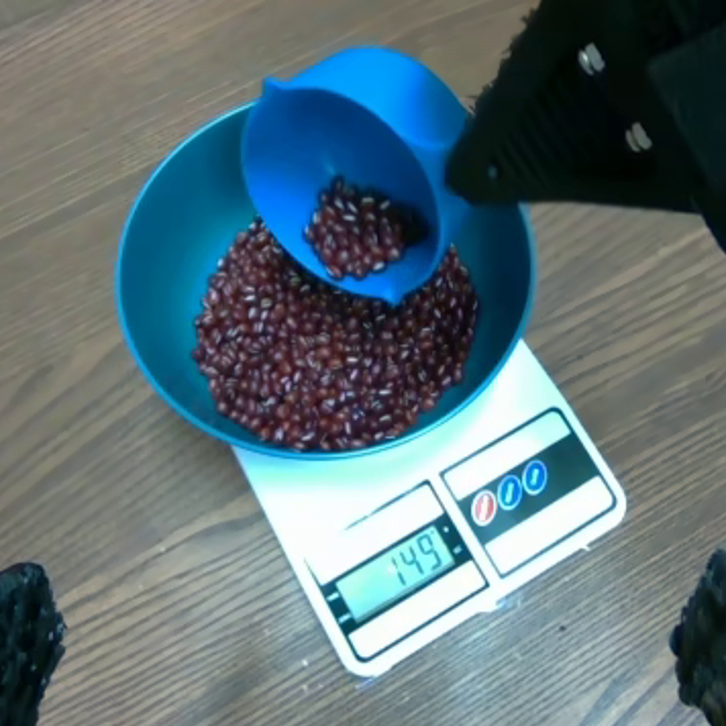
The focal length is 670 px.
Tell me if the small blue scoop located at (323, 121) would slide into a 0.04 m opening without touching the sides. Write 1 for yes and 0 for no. 0
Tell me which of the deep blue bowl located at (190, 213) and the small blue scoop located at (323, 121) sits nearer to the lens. The nearer to the camera, of the deep blue bowl located at (190, 213) and the small blue scoop located at (323, 121), is the small blue scoop.
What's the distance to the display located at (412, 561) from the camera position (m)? The camera is separated from the display located at (412, 561) by 0.303 m.
